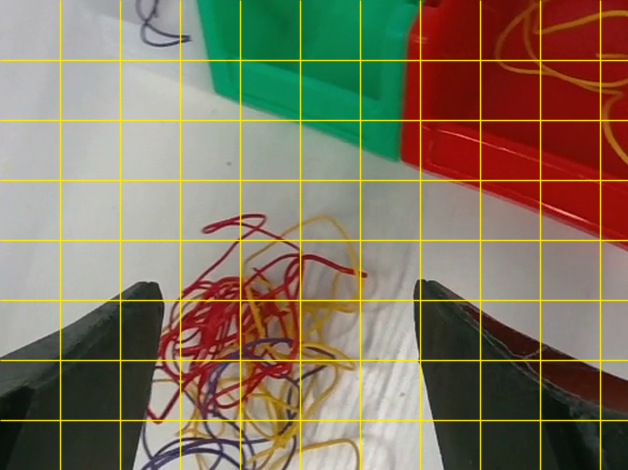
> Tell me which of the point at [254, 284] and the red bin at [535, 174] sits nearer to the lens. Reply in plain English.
The red bin at [535, 174] is the nearer one.
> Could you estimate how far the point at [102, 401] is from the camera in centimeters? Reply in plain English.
That's 10 cm.
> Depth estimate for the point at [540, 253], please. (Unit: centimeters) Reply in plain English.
26 cm from the camera.
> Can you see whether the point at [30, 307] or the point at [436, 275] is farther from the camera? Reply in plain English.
the point at [30, 307]
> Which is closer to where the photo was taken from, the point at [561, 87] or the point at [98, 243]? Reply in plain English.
The point at [561, 87], I think.
